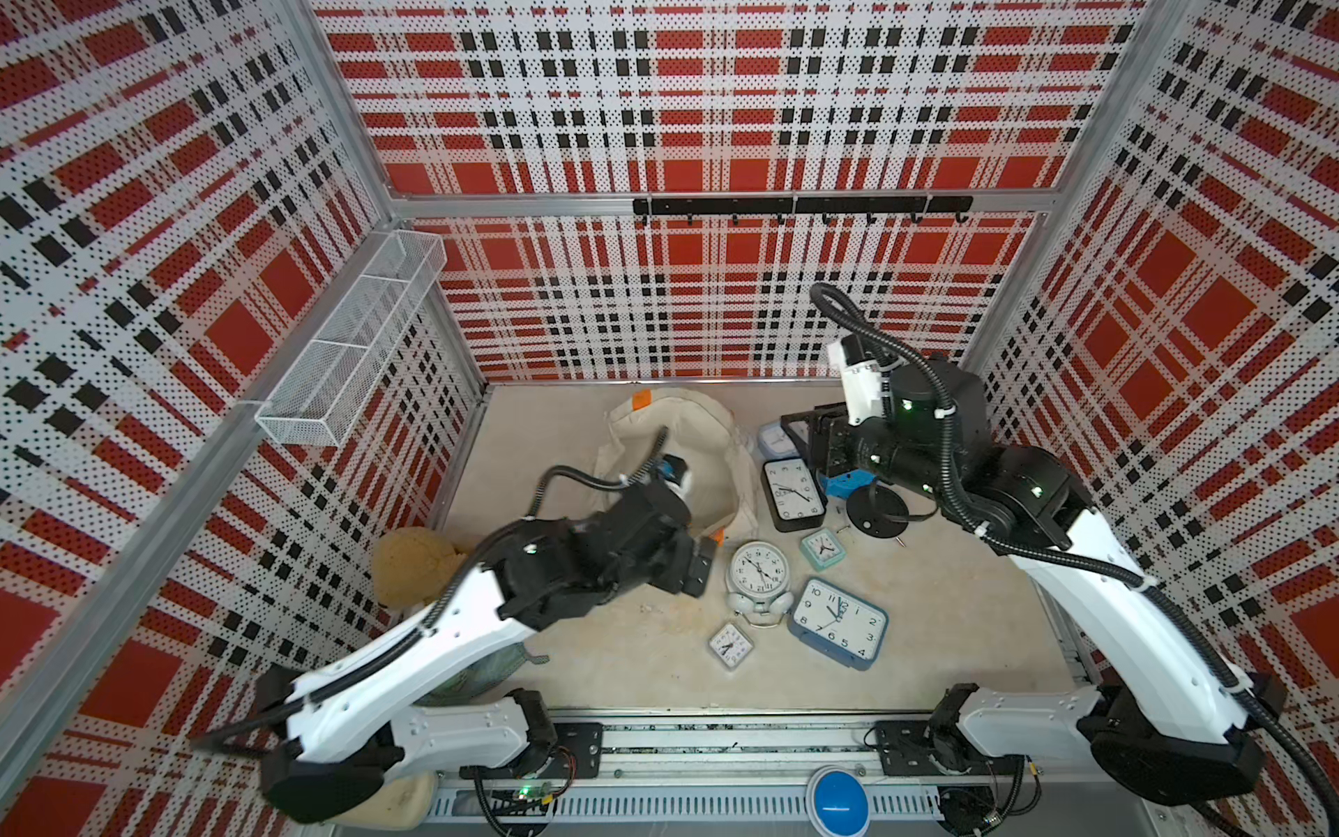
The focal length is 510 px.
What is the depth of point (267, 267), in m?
0.666
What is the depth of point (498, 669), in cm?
82.0
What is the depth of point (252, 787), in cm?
64.1
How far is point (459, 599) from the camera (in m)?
0.417
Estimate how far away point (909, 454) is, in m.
0.470
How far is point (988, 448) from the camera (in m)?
0.447
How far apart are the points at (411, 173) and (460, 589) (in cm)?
79.2
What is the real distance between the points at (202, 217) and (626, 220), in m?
0.593
